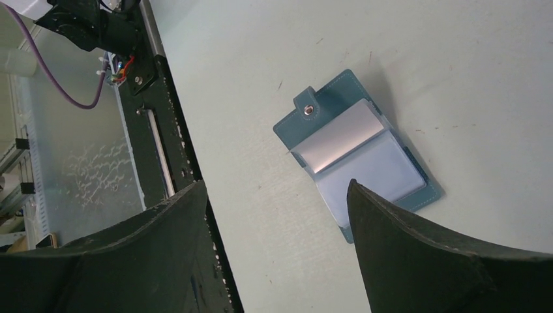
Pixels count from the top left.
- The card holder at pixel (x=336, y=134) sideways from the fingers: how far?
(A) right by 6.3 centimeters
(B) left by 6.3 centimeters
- A
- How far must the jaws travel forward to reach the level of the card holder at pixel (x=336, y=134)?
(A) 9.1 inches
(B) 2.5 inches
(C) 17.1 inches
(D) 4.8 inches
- D
